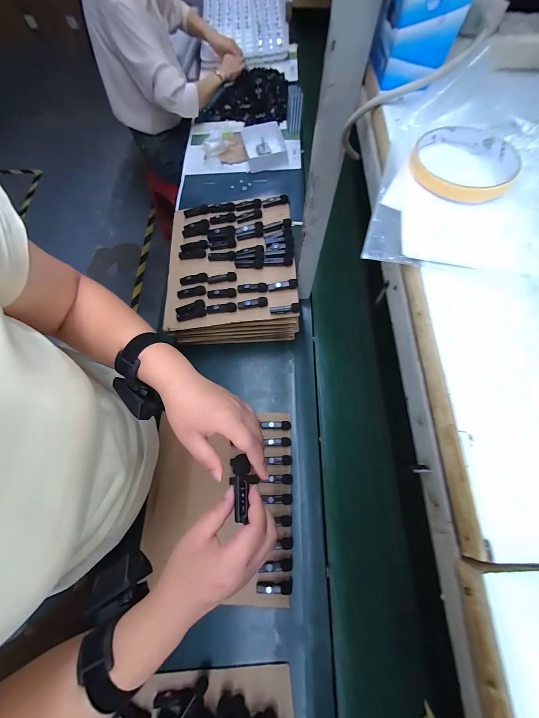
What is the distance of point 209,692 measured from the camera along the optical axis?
0.440 m

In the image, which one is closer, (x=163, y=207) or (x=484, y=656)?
(x=484, y=656)

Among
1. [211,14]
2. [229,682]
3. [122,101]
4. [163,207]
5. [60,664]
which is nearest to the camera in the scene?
[60,664]

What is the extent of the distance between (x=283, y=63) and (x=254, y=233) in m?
0.941

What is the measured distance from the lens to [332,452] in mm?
578

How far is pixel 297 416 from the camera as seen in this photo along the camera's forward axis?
0.595 metres

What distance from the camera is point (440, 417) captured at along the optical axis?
160 mm

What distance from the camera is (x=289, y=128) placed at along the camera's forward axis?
0.877 metres

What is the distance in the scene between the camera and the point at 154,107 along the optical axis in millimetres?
932

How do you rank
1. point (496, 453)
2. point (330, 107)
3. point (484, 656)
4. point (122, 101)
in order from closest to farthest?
point (484, 656)
point (496, 453)
point (330, 107)
point (122, 101)

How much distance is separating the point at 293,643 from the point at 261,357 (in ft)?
1.790

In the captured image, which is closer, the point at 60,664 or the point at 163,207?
the point at 60,664

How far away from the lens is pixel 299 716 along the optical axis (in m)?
0.435

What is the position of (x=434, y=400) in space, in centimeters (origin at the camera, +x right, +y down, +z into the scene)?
(10.3, 2.6, 16.5)

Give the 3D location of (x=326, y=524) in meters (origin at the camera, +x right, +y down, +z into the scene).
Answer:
(0.116, 0.338, 0.534)

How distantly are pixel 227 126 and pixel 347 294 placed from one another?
0.847m

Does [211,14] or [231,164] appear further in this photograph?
[211,14]

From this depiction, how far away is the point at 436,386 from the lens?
0.541ft

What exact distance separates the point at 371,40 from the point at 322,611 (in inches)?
31.80

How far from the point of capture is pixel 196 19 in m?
1.007

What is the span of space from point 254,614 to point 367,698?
218 millimetres

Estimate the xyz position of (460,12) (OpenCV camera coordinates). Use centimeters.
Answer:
(15.5, -28.2, 21.3)

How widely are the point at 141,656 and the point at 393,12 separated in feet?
1.987
